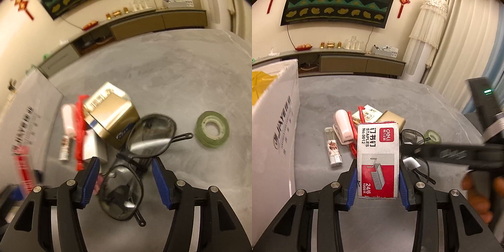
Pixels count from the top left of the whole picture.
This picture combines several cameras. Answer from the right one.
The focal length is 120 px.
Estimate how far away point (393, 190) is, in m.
0.09
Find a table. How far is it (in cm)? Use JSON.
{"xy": [387, 97], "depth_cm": 41.3}
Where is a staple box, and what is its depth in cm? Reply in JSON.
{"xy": [378, 160], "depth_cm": 10.0}
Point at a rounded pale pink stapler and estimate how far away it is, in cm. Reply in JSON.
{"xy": [343, 128], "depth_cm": 20.8}
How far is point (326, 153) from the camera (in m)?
0.20
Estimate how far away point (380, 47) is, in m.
1.51
